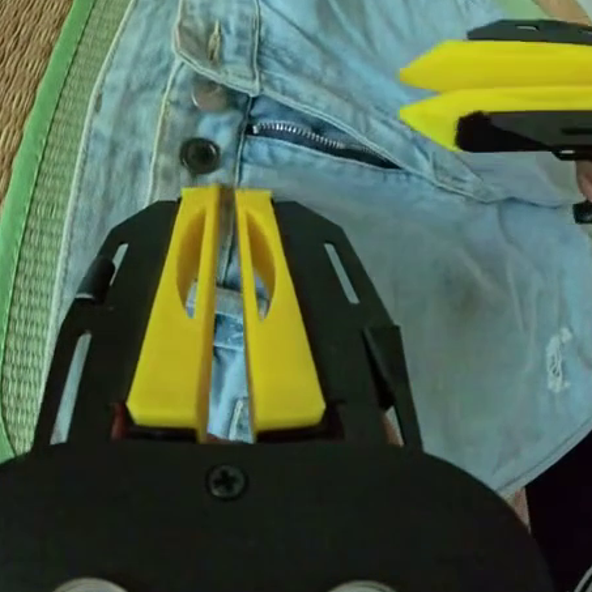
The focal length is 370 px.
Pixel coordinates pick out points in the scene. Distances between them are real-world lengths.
1. Please compute the straight-line distance between the point at (441, 234) and the point at (255, 133).
210 mm
2. Not the pixel distance, the real one: how far is the point at (458, 22) from the point at (289, 471)?
575 mm
3. Can you tell if the point at (289, 471) is more than 30 mm away from the camera?
yes
4. Would the point at (441, 234) be more than 700 mm from the camera in this shot?
no
5. Along the camera's depth axis, how much farther is the point at (377, 52) than the point at (255, 133)?
62 mm
